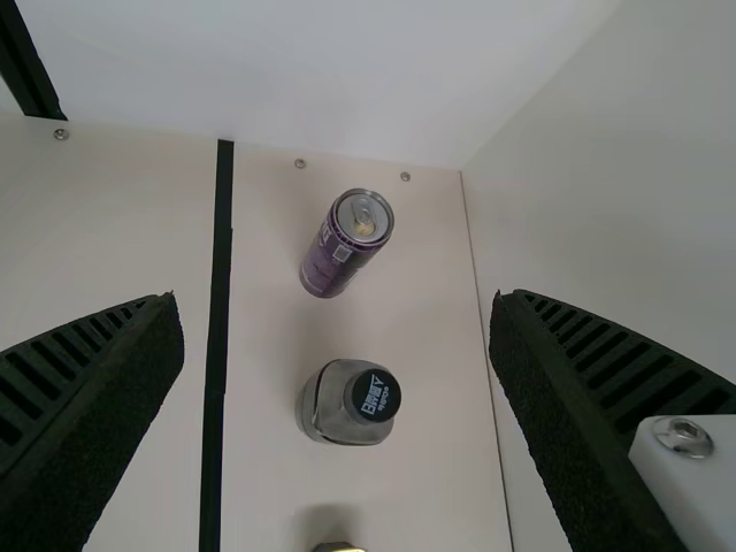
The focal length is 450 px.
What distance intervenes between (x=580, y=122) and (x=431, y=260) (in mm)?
228

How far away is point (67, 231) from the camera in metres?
0.45

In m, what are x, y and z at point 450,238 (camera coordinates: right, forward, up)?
(0.107, 0.594, 0.048)

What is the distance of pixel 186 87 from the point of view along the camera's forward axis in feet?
1.50

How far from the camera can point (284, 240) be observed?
20.37 inches

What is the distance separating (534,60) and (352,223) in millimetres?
262

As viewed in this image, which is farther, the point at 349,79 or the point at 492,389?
the point at 492,389

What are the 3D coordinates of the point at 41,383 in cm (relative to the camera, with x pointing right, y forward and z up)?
(-5.7, 7.7, -1.9)

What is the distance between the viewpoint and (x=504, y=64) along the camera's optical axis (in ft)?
1.50

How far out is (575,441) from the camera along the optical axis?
7.1cm

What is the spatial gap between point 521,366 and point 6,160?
0.55 meters

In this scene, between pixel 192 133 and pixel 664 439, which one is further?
pixel 192 133

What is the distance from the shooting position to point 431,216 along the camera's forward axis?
1.956 feet

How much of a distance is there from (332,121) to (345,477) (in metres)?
0.39

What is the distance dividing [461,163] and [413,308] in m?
0.22

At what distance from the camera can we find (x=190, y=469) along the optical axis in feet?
1.35

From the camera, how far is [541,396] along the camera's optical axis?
8.5cm

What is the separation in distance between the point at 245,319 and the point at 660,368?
0.44 m

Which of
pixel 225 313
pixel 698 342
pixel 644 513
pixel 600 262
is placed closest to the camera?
pixel 644 513

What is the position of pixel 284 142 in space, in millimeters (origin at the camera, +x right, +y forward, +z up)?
(-102, 548, 162)

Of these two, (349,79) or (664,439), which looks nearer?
(664,439)

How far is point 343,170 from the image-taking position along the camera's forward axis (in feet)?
1.89

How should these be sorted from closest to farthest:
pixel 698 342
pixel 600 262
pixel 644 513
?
pixel 644 513 < pixel 698 342 < pixel 600 262
